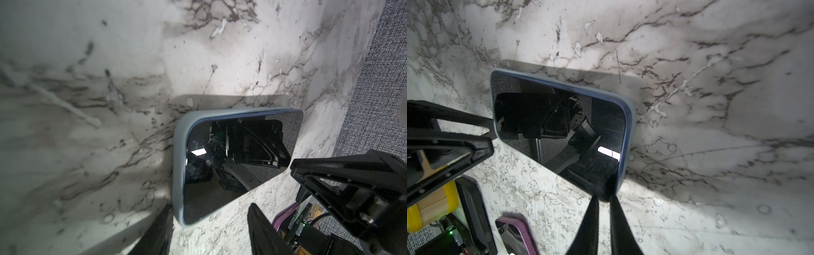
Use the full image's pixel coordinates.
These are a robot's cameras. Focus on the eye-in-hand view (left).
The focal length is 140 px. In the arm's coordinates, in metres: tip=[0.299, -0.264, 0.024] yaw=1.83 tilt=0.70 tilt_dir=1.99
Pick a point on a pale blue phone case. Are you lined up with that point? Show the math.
Pale blue phone case: at (178, 154)
Spot straight below the gripper: (200, 204)
Offset right in the picture ≈ -0.011 m
Offset up in the picture ≈ 0.039 m
Picture right, in the arm's axes = (cos(yaw), sin(yaw)) = (cos(1.83), sin(1.83)) = (-0.256, 0.967)
Picture up, in the arm's axes = (-sin(yaw), cos(yaw)) = (-0.967, -0.256)
Move = offset right · picture right + offset up · picture up = -0.011 · (-0.256, 0.967) + 0.039 · (-0.967, -0.256) = (-0.035, -0.021) m
Target = tip + move = (0.299, -0.264) + (-0.035, -0.021) = (0.264, -0.285) m
Distance to move = √((-0.035)² + (-0.021)²) = 0.041 m
Lined up (within 0.02 m)? 0.041 ≥ 0.02, so no
